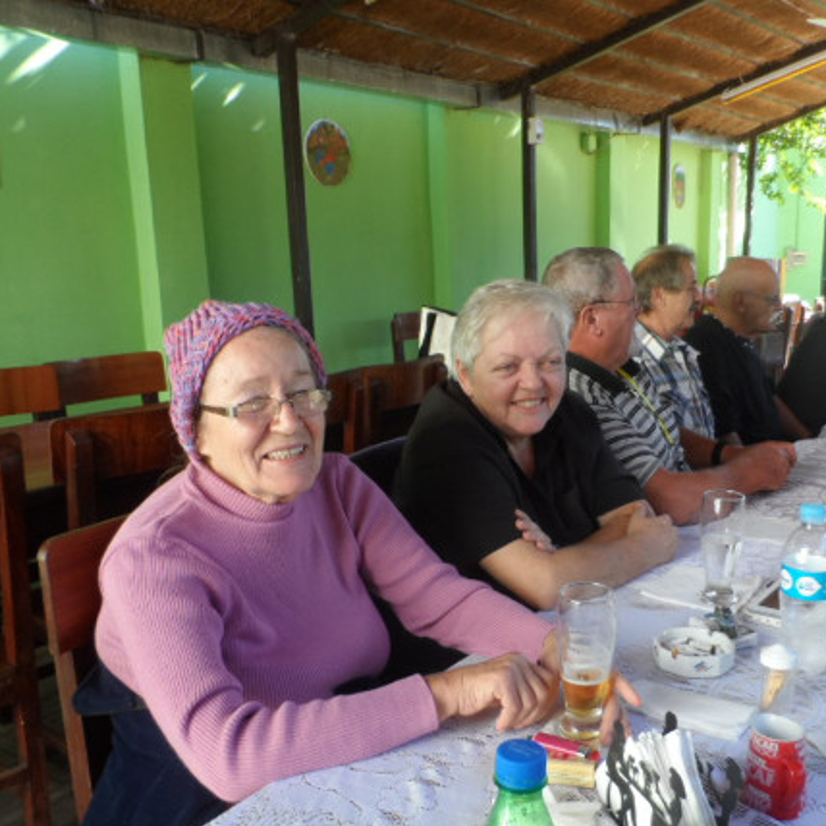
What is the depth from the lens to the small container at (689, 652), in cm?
105.9
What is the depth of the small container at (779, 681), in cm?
93.9
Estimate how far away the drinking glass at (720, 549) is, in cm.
121.6
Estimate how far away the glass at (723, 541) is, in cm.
121.6
